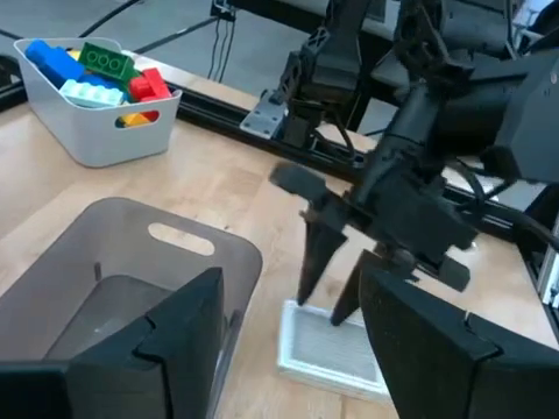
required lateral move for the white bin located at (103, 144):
left
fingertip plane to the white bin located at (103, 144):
0.330 m
